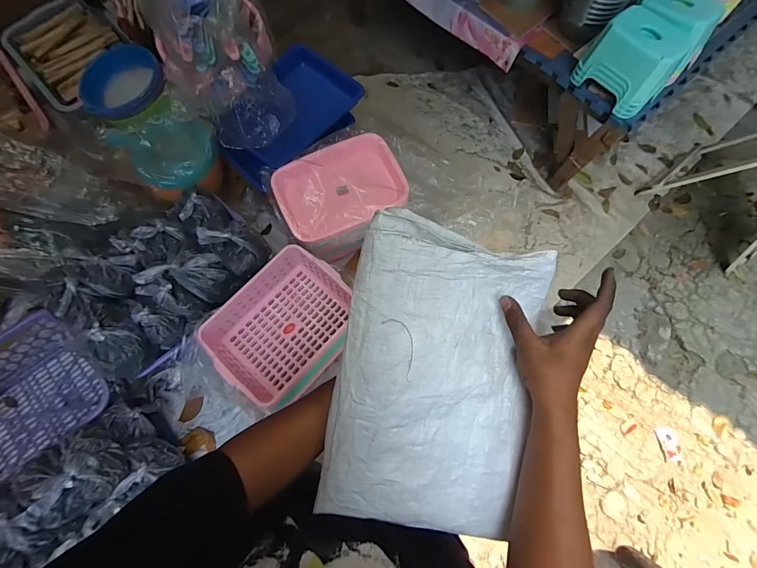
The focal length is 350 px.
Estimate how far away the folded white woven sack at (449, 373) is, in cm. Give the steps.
Edges: (455, 232), (403, 526)
Real size ~ 34.6 cm
Size in the image = sqrt((455 - 403)**2 + (526 - 232)**2) = 299 px
Distance = focal length * real size / size in the image = 350 * 34.6 / 299 = 40.5 cm
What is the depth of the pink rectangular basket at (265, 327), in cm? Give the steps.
Edges: (226, 382), (340, 275)
Real size ~ 35.1 cm
Size in the image = sqrt((340 - 226)**2 + (382 - 275)**2) = 156 px
Distance = focal length * real size / size in the image = 350 * 35.1 / 156 = 78.8 cm
